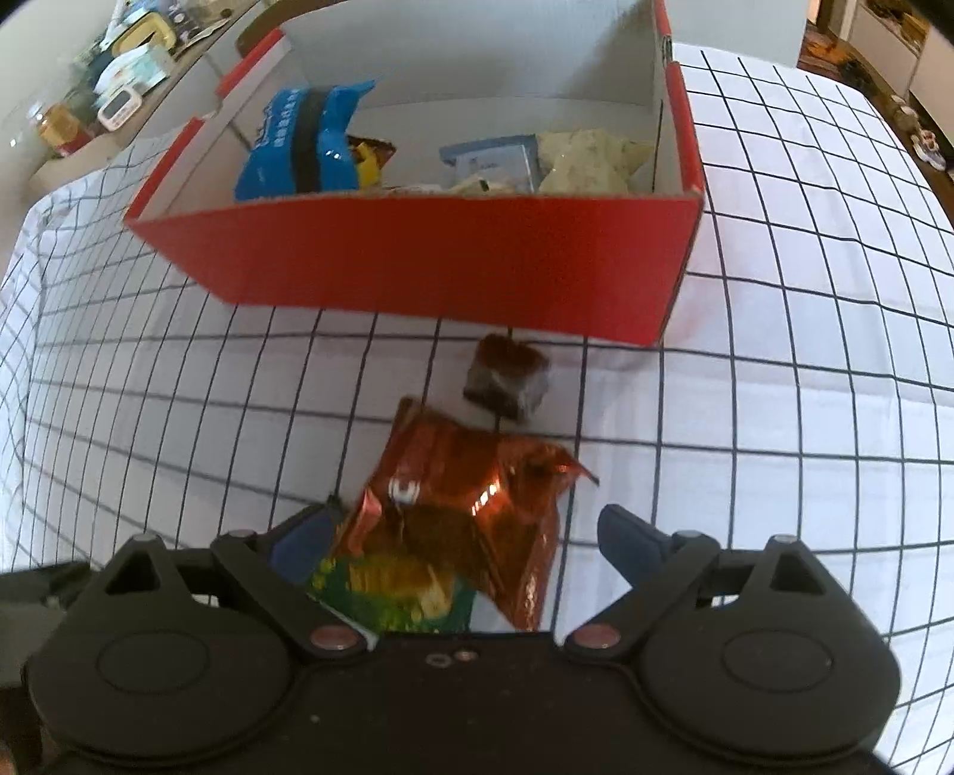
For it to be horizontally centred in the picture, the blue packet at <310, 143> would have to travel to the right.
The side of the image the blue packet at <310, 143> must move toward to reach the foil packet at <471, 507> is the right.
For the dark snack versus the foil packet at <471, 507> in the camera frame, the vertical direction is up.
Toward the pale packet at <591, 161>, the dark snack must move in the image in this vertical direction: up.
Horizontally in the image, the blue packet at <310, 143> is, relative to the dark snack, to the left.
